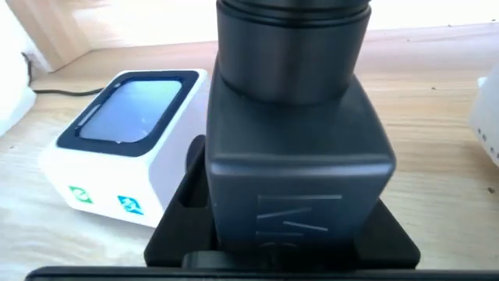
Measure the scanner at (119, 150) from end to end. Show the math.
Actual span ≈ 12.1 cm
Opposite edges: (89, 212), (159, 70)
Span in pixels = sqrt((159 - 89)^2 + (212 - 70)^2) = 158 px
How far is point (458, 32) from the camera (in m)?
0.362
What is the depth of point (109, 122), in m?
0.175
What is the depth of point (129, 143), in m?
0.157
